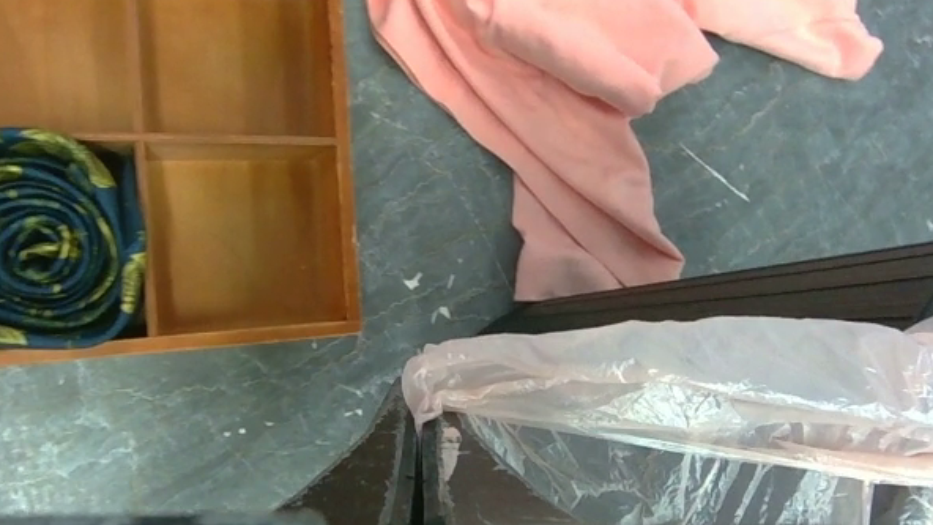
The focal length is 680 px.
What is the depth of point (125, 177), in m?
0.27
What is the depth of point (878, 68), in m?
0.52
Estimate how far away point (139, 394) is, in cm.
32.0
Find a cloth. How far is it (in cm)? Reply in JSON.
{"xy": [13, 229], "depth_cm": 26.1}
